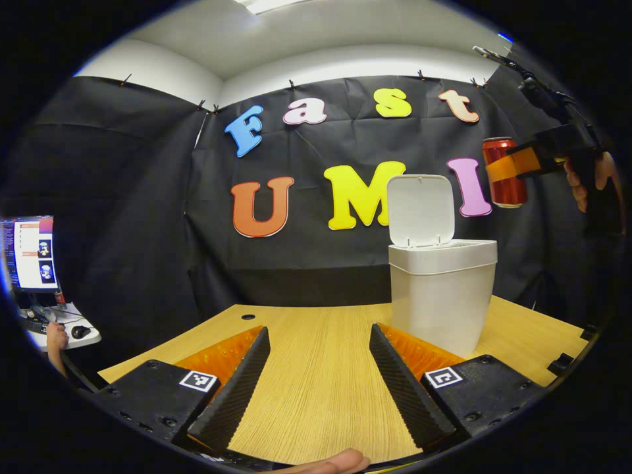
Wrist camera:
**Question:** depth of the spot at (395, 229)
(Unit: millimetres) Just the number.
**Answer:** 462

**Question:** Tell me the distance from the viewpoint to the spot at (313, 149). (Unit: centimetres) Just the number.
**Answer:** 86.6

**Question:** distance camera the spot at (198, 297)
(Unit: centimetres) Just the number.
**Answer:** 89.4

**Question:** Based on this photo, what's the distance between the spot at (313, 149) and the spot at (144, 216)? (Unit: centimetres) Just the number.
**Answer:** 82.8

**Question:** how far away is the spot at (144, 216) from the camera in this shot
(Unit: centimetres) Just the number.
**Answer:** 69.3

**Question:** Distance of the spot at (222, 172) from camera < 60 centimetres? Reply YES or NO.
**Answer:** NO

